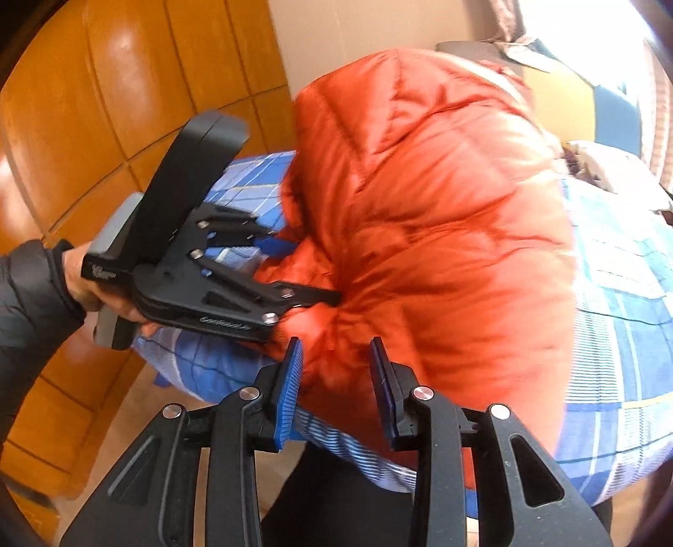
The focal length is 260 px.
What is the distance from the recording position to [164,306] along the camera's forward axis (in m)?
0.116

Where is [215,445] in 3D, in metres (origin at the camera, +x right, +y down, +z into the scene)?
(-0.032, 0.043, 0.054)

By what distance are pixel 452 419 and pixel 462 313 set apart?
0.062 metres

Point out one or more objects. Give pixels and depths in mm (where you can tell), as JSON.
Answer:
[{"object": "floor", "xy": [139, 404], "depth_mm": 851}, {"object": "blue checked sheet", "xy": [622, 295]}]

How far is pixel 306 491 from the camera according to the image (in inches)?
7.73

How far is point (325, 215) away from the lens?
0.175 metres

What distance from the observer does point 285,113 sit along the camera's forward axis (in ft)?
4.518

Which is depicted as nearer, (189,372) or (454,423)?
(454,423)

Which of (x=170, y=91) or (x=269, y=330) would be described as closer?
(x=269, y=330)

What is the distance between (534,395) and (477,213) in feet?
0.327

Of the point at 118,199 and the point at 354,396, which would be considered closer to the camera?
the point at 354,396

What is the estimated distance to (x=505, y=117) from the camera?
128 mm

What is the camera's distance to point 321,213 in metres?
0.177

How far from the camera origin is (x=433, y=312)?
12.5 centimetres

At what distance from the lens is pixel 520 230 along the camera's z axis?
0.113 meters

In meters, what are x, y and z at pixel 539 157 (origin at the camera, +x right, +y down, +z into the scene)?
(0.137, -0.084, 0.121)

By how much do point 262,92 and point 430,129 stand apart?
1477 millimetres

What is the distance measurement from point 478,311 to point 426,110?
13.4 cm
